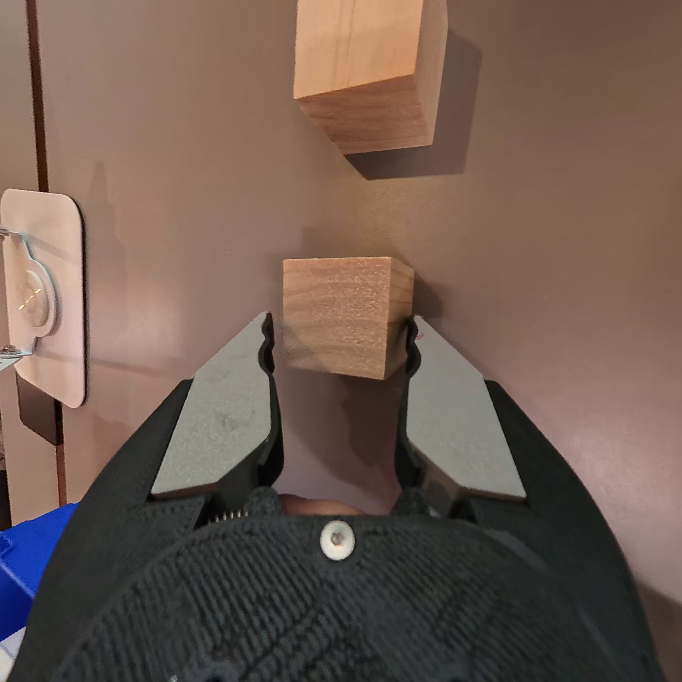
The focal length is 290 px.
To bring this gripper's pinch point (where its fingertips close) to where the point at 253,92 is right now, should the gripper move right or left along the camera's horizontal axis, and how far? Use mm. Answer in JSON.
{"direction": "left", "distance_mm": 56}

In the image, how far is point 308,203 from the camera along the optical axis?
178mm

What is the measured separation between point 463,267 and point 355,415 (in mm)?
107

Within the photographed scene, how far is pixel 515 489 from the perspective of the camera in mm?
62

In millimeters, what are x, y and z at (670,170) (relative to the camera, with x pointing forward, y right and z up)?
(112, 129, 67)

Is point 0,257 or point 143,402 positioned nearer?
point 143,402

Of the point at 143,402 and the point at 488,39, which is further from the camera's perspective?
the point at 143,402

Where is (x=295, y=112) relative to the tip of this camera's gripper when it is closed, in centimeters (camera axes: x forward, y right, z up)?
(2.1, -2.8, 12.4)

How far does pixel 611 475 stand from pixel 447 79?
0.20 m

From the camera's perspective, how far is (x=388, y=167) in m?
0.15

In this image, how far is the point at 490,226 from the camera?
140 millimetres

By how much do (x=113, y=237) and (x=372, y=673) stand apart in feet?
1.11

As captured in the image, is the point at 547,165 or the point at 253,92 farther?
the point at 253,92

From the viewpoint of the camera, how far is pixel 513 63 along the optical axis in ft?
0.42

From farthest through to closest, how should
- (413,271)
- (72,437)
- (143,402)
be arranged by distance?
(72,437)
(143,402)
(413,271)

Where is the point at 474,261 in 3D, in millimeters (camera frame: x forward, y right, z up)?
(145, 67, 40)

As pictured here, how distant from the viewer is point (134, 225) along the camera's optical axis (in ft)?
0.81

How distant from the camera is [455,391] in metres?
0.09

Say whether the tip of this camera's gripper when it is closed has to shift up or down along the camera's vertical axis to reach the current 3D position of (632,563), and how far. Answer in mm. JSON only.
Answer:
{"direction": "down", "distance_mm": 118}

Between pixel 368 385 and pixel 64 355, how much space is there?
1.161ft

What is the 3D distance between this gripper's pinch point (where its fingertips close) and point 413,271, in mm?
45

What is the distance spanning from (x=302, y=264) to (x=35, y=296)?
0.36m

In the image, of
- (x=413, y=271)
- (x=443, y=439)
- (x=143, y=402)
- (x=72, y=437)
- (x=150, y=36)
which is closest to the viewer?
(x=443, y=439)

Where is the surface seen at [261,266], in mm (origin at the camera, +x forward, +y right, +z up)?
(199, -55, 52)

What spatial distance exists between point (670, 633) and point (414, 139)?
26.0 cm

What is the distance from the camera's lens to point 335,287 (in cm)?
12.3

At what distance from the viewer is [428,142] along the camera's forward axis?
0.472 ft
